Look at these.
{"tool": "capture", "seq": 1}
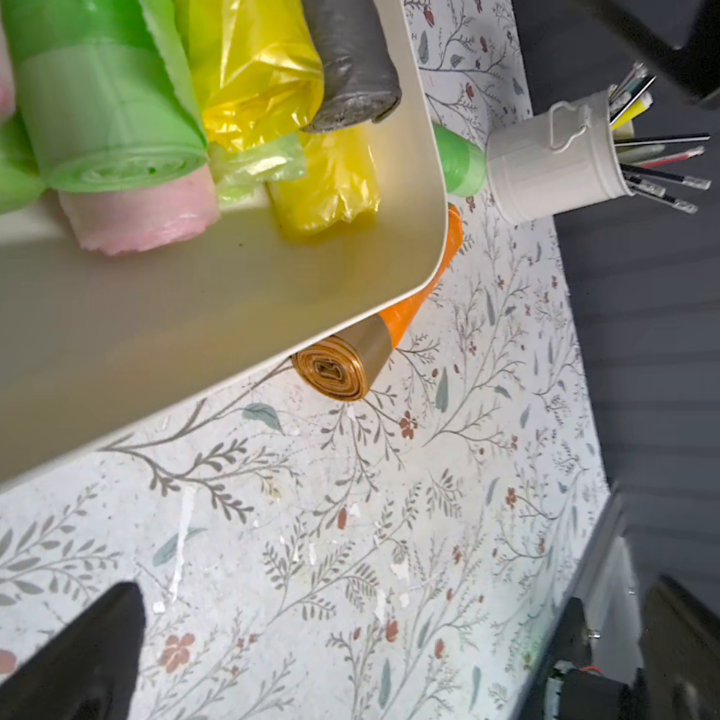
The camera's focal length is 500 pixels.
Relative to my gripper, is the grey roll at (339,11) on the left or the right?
left
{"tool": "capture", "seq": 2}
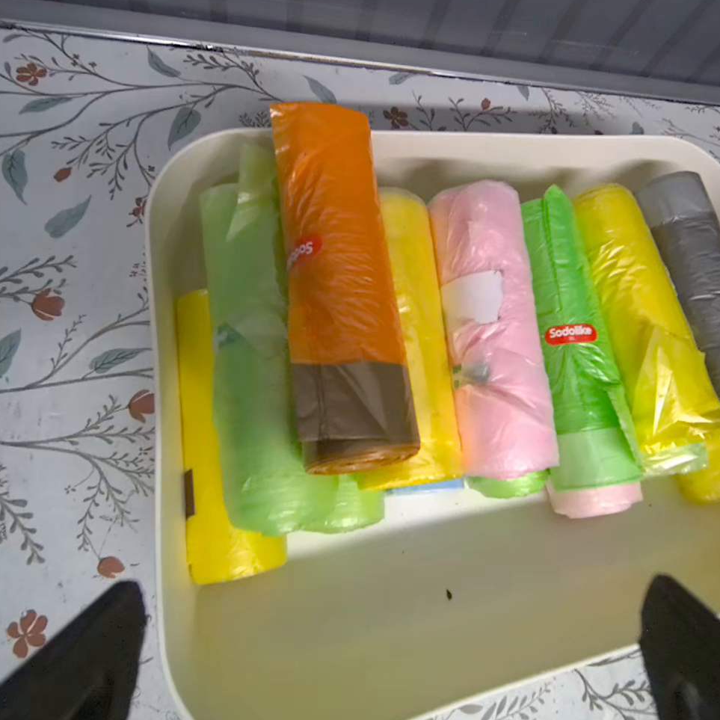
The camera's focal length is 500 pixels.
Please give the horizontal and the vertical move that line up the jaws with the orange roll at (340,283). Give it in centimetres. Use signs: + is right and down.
-1.8, -1.2
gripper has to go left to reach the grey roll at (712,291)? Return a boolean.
false
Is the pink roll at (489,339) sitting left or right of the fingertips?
right
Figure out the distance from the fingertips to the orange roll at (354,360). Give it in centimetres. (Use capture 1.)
15.2
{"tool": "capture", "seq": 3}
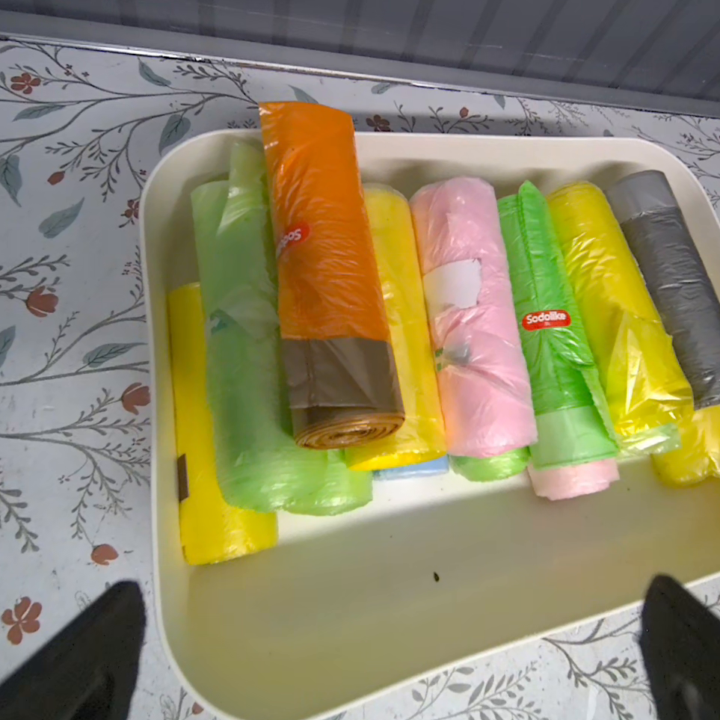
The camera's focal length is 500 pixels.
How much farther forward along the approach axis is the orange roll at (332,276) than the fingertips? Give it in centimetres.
12.7
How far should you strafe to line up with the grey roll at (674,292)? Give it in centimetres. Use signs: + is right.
17.1
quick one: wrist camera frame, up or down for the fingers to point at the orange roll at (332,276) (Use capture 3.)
up
